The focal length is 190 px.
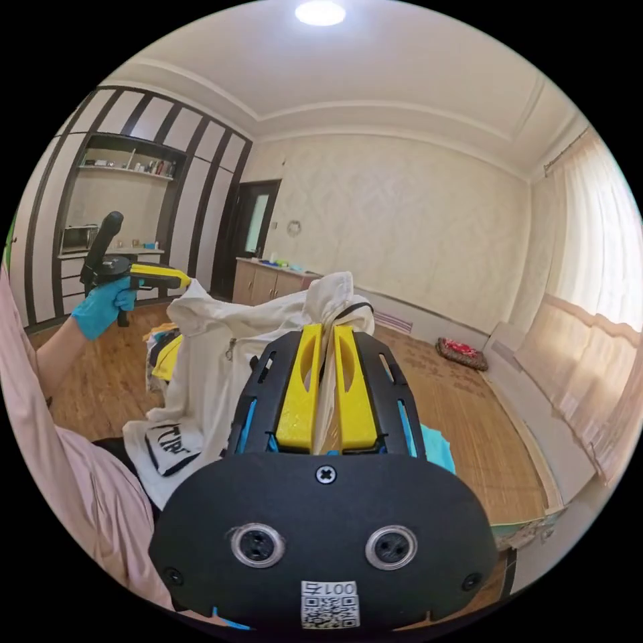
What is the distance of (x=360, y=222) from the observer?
87.80 inches

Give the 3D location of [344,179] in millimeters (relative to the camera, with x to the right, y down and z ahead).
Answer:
(301, -2047, 2141)

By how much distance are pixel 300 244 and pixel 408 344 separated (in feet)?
6.652

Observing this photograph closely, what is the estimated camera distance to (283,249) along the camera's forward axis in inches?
108.04

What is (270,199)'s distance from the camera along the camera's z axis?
2.653 meters

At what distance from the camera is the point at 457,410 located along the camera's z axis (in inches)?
36.22

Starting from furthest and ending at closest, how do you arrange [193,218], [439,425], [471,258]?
[193,218] > [471,258] > [439,425]

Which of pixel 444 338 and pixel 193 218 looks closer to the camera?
pixel 444 338

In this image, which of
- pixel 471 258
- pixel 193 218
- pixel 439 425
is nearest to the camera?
pixel 439 425

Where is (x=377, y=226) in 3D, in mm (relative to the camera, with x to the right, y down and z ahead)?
(698, -1285, 2157)

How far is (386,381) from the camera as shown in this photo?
0.079m

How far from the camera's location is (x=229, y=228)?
3025 mm

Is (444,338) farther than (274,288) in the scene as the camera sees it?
No

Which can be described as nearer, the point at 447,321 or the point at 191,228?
the point at 447,321

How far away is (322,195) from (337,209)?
1.104ft

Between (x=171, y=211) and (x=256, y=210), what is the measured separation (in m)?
1.458

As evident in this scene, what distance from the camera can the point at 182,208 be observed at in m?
2.179

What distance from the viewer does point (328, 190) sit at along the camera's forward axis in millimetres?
2269

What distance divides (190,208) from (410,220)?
3376 mm

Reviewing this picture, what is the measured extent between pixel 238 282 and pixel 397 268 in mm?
2252

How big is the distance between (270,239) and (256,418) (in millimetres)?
3206

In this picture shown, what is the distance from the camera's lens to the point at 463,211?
167.0 centimetres

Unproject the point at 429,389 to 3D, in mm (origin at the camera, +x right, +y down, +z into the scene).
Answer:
(725, 427, 1115)
